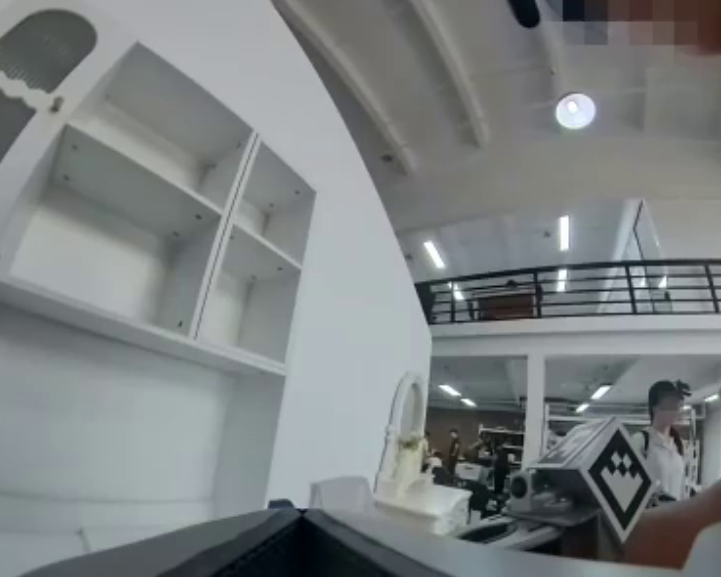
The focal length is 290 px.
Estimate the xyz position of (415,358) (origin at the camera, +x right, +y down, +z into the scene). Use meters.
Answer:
(0.445, 0.546, 2.318)

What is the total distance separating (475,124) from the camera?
16.174ft

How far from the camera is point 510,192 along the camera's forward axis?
5093 mm

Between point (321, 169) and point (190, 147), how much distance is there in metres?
0.795

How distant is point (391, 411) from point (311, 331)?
96.4 centimetres

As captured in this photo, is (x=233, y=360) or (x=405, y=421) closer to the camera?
(x=233, y=360)

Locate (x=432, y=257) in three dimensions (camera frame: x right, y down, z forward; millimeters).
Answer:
(1391, -617, 5866)

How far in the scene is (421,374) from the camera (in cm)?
239.0

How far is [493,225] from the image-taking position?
5.455m

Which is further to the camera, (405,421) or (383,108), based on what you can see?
(383,108)

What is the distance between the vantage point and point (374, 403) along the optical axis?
64.94 inches

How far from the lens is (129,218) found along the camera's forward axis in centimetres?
65.5

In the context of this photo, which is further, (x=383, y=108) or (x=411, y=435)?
(x=383, y=108)

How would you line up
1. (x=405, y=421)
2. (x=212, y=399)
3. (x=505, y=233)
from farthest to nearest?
(x=505, y=233) → (x=405, y=421) → (x=212, y=399)

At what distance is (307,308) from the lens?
49.28 inches

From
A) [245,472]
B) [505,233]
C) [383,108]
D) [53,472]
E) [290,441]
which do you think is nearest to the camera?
[53,472]

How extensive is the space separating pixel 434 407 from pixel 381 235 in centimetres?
541.1

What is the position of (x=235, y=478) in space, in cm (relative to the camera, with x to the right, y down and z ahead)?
(-35.4, 54.7, 68.4)

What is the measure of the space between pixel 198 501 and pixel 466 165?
6.063 metres

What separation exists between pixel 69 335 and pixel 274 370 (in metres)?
0.531

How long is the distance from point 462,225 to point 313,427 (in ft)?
17.142

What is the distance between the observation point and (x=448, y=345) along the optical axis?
177.85 inches

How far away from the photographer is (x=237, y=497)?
2.133 ft
